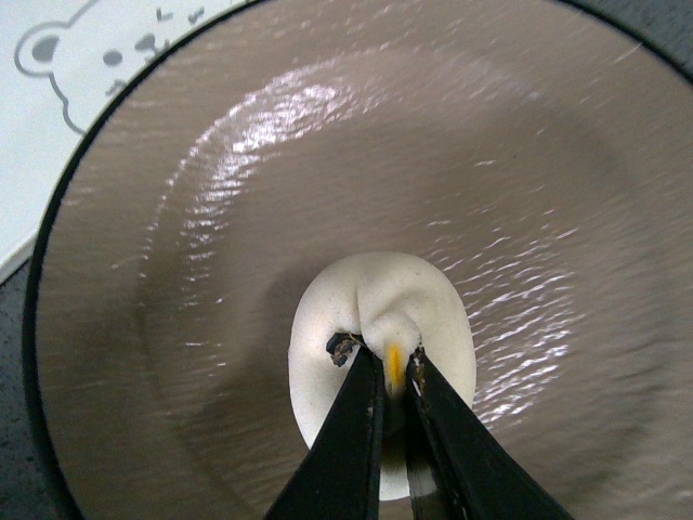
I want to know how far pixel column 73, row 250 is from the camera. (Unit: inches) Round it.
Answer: 5 inches
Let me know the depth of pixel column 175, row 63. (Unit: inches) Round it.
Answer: 6 inches
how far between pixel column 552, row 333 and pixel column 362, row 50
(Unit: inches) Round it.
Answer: 5 inches
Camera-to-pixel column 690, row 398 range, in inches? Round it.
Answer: 4 inches
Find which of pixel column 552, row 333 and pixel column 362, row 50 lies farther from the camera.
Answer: pixel column 362, row 50
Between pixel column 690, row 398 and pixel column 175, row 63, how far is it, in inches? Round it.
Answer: 7 inches
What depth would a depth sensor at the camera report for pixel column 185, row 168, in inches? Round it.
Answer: 6 inches
